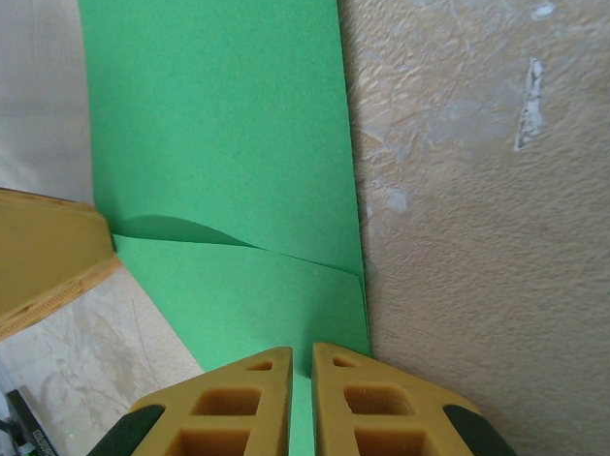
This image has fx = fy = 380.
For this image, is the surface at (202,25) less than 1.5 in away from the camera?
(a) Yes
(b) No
(b) No
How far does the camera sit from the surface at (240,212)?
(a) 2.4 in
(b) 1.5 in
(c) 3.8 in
(c) 3.8 in
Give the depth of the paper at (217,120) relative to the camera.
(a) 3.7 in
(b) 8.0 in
(a) 3.7 in
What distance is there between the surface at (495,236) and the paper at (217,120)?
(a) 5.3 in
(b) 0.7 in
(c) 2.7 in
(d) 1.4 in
(c) 2.7 in
